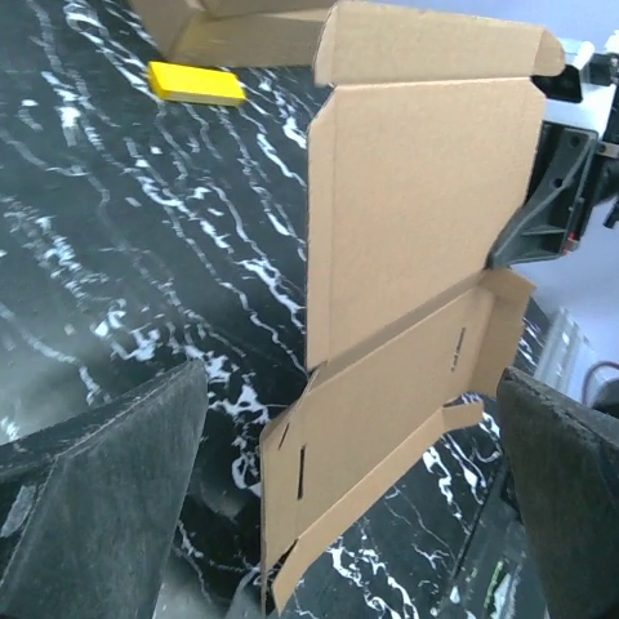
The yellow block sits 0.396 m from the gripper's fingertips.
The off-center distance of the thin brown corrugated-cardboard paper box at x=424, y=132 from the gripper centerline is 0.036 m right.
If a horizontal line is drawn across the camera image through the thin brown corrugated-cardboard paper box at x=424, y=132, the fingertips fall below it.
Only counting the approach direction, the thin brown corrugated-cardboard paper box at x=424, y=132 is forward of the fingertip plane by 0.152 m.
